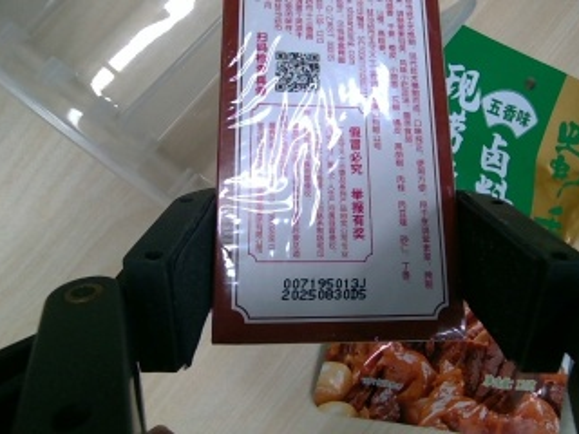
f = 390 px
### Please report the distance between the lens and the surface at column 64, row 313. Say it as you would aloud.
Six centimetres

### camera to the surface at column 165, row 22 longer than camera to the surface at column 330, row 66?
Yep

### Distance of the surface at column 283, row 145 from the lens? Say it as you would aloud.
Nine centimetres

### Please report the distance between the lens and the surface at column 353, row 272. Say it as you would aloud.
Eight centimetres

### the depth at the surface at column 364, row 46? Say it as you would aloud.
Nine centimetres

### Can you tell how far the surface at column 237, row 187 is from the camera? Say it as you would aloud.
Nine centimetres

### how far is the surface at column 165, row 22 from the surface at column 364, row 46 in real life
Say it as you would aloud.
Fifteen centimetres

